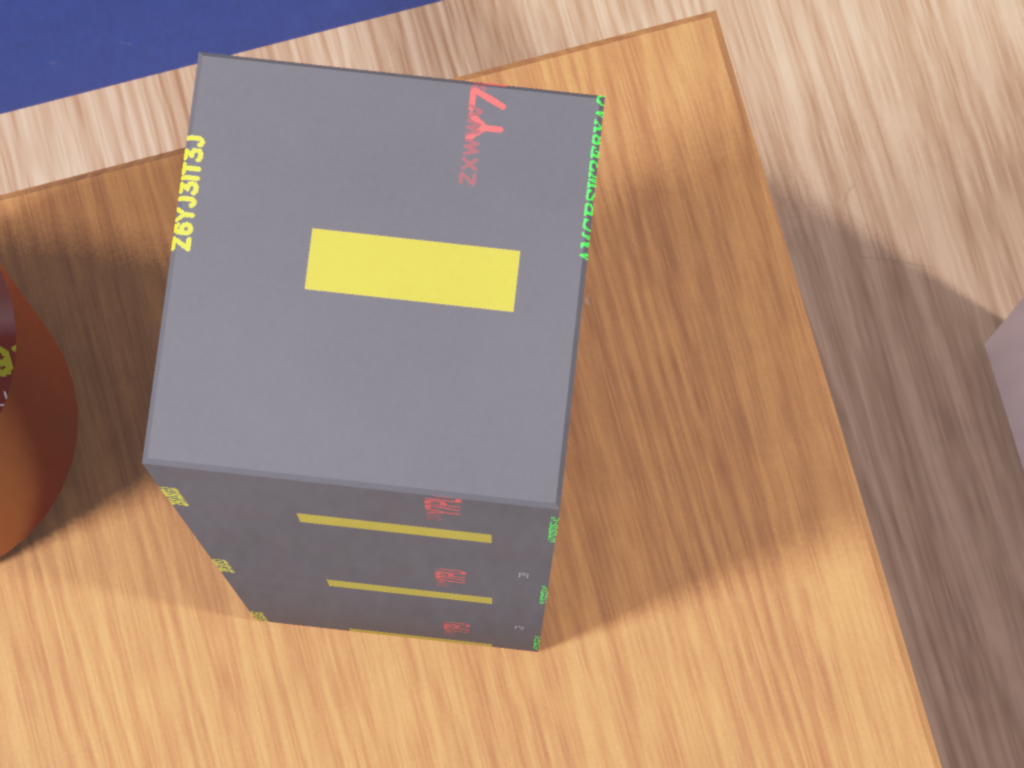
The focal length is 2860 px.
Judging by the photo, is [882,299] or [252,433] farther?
[882,299]

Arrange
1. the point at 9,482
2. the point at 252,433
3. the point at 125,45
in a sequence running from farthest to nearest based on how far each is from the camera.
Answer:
1. the point at 125,45
2. the point at 9,482
3. the point at 252,433

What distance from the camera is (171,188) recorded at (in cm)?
67.2

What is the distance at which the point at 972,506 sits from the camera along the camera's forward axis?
1332mm

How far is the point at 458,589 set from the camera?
21.74 inches

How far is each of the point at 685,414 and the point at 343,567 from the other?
14.6 centimetres

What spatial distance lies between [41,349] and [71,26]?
27.26 inches

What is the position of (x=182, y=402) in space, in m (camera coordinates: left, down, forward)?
(0.051, 0.003, 0.441)

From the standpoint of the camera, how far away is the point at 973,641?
4.329 feet

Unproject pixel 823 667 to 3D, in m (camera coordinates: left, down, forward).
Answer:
(-0.071, 0.065, 0.651)

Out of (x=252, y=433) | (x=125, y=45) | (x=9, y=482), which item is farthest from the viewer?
(x=125, y=45)

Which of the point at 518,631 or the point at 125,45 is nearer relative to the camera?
the point at 518,631

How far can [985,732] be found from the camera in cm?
131.1

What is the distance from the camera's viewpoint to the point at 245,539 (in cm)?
51.5

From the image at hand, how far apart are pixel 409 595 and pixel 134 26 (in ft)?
2.524

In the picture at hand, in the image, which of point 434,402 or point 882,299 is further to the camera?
point 882,299

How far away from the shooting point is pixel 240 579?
576 millimetres

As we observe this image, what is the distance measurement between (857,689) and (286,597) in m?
0.138

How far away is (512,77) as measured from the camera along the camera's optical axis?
0.678m

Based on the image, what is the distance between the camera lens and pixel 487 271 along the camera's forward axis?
0.445m

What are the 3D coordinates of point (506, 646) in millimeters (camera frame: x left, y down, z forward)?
(1, 59, 646)
